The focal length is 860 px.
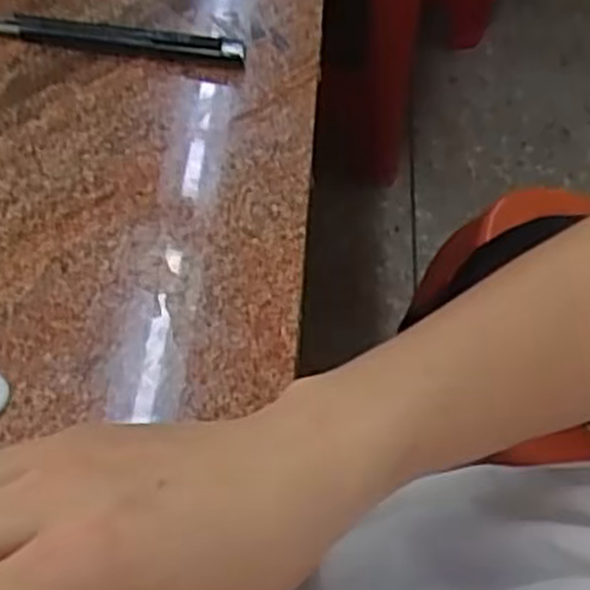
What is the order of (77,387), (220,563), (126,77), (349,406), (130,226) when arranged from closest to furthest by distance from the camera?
(220,563) < (349,406) < (77,387) < (130,226) < (126,77)

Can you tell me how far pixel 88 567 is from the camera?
0.219 m

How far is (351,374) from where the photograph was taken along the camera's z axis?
0.302 m

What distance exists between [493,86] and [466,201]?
31.3 cm

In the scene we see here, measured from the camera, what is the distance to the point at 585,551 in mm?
338

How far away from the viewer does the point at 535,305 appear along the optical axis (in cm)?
32.9

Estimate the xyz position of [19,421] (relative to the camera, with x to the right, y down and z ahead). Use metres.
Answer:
(-0.100, 0.045, 0.311)

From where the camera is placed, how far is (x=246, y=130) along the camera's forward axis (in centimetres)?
41.3

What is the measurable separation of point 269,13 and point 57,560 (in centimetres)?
34.4

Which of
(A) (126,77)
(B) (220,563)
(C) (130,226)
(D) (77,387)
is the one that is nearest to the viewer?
(B) (220,563)

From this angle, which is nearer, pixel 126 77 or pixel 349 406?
pixel 349 406

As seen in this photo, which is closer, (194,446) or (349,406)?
(194,446)

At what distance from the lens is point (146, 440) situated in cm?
25.4

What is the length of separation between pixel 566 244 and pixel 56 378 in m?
0.217

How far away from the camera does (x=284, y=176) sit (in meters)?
0.398

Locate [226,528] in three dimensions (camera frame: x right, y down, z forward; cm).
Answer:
(-1.9, 6.3, 23.5)

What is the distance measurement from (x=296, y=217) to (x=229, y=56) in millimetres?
111

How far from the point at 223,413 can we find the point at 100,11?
0.259 m

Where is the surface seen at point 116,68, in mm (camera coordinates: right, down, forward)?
(-92, -116, 431)

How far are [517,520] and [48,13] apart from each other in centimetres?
35.1

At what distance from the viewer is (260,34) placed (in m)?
0.463

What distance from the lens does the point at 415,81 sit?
161.8cm
